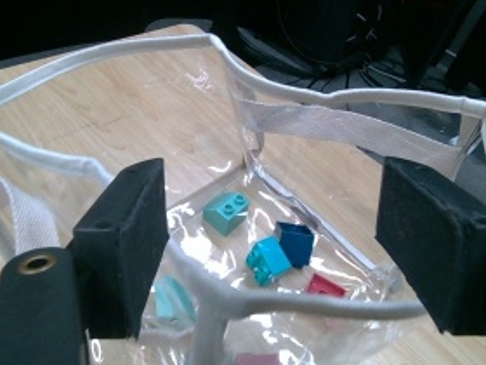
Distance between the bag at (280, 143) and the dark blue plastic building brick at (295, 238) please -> about 6.1 inches
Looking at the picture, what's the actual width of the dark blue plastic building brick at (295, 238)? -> about 1.1 inches
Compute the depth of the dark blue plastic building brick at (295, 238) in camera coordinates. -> about 13.4 inches
